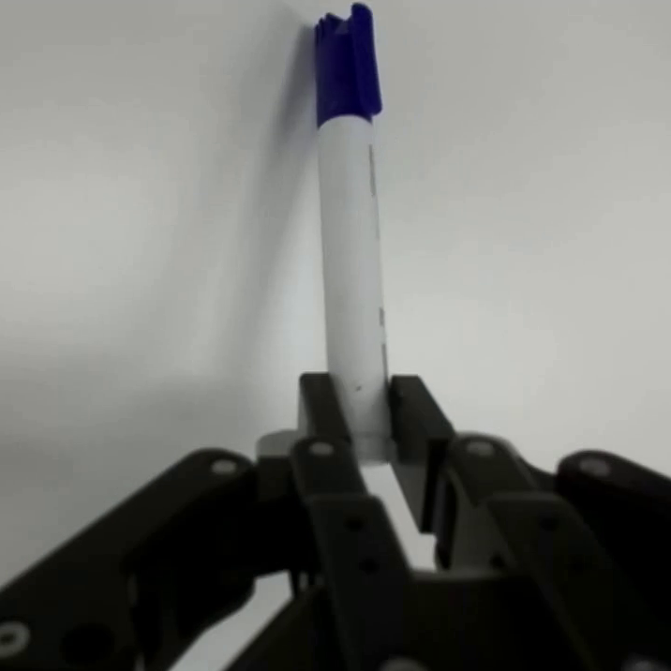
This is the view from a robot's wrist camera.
Whats the length of the white barrel
No need to be exact. Answer: around 4 inches
